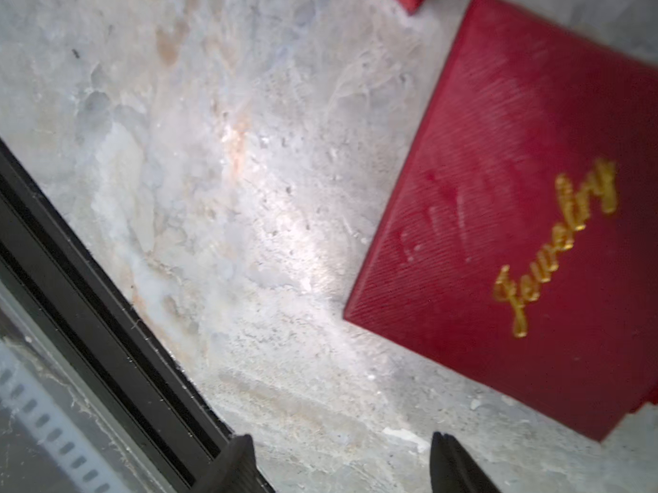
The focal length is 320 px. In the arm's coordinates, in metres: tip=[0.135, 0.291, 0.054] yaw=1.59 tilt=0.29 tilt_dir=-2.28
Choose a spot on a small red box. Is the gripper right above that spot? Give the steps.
Small red box: at (581, 225)
Going straight down, the gripper lands at: (362, 363)
Gap right in the picture ~ 0.057 m
Gap up in the picture ~ 0.064 m
Picture right, in the arm's axes = (cos(yaw), sin(yaw)) = (cos(1.59), sin(1.59)) = (-0.019, 1.000)
Picture up, in the arm's axes = (-sin(yaw), cos(yaw)) = (-1.000, -0.019)
Move = gap right * picture right + gap up * picture up = 0.057 * (-0.019, 1.000) + 0.064 * (-1.000, -0.019) = (-0.065, 0.056) m
Goal = tip + move = (0.135, 0.291) + (-0.065, 0.056) = (0.070, 0.347) m
Distance to move = sqrt((-0.065)**2 + 0.056**2) = 0.086 m
Lined up (within 0.02 m)? 0.086 >= 0.02, so no
